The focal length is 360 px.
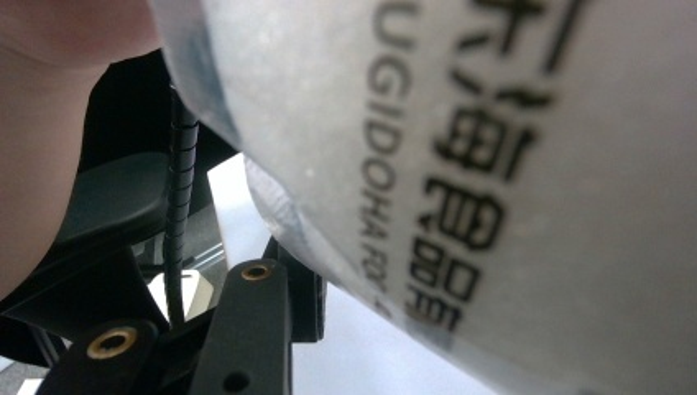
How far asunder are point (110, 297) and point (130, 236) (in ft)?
0.244

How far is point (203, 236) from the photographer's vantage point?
1.330 metres

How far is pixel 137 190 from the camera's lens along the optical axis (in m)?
0.244

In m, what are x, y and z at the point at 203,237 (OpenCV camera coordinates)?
(-0.538, 0.151, 1.325)

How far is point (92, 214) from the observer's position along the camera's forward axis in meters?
0.232

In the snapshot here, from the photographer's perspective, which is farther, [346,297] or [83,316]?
[83,316]

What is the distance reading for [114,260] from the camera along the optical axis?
0.254 m

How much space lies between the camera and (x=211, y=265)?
1.218 meters

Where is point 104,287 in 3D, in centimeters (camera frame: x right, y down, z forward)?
(-17.9, 6.6, 26.1)

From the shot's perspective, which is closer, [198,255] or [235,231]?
[235,231]

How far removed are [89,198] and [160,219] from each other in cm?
6.0

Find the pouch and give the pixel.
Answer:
(493, 165)

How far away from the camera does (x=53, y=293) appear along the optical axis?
0.247 metres

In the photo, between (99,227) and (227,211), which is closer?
(99,227)

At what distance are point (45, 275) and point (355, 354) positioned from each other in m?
0.205

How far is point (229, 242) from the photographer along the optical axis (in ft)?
1.011

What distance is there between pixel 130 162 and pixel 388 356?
0.771 feet

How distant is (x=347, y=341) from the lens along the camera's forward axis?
217 millimetres
